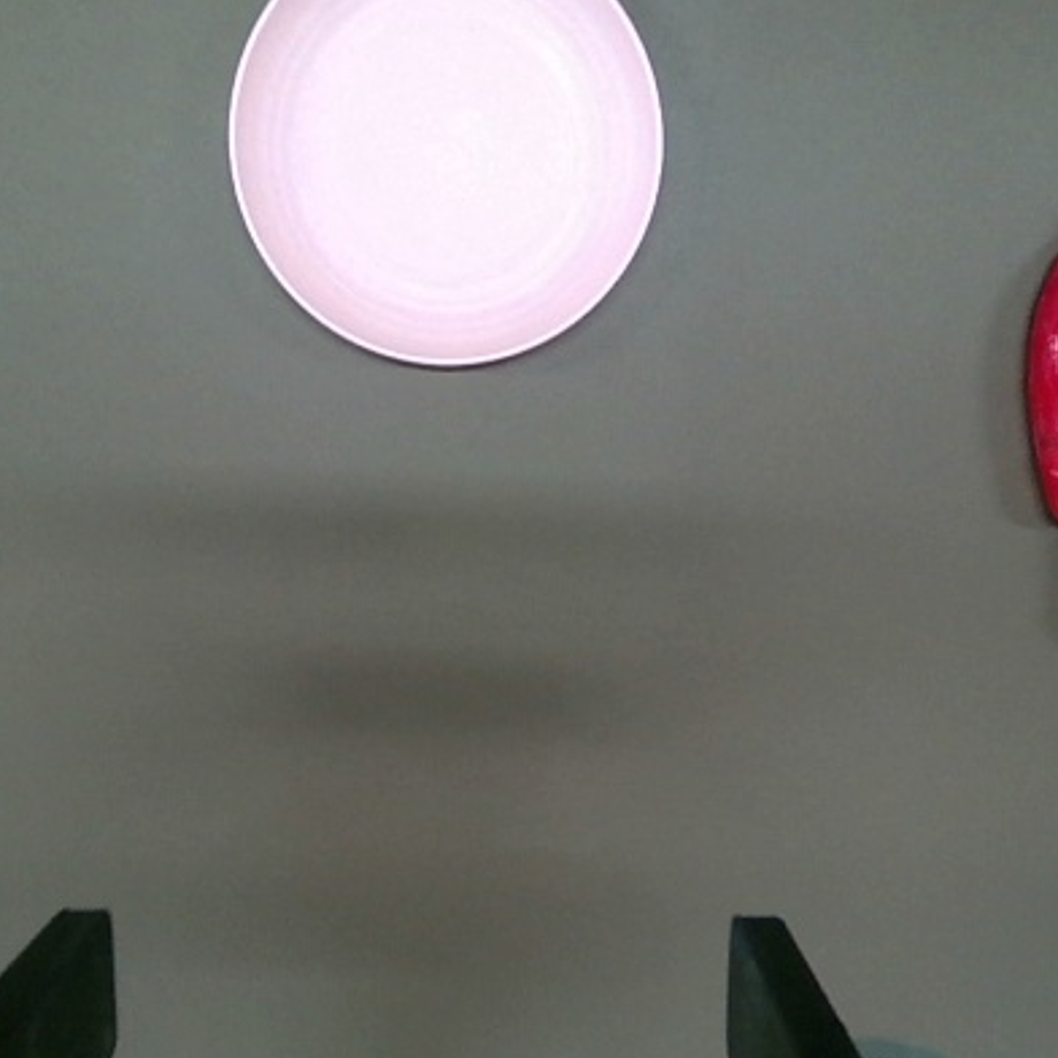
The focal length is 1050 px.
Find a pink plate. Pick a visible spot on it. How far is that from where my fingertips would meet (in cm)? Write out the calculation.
Where the fingertips would meet: at (426, 936), depth ~ 16.4 cm
Pink plate: at (449, 122), depth ~ 48.9 cm
Forward = object depth - fingertip depth = 48.9 - 16.4 = 32.5 cm
Right of the fingertips ~ -0.9 cm
Down from the fingertips ~ -25.8 cm
Distance = sqrt(forward**2 + right**2 + down**2) = sqrt(32.5**2 + (-0.9)**2 + (-25.8)**2) = 41.5 cm
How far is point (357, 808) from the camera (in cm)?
56.0
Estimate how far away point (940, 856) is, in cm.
57.6
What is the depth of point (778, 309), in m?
0.517
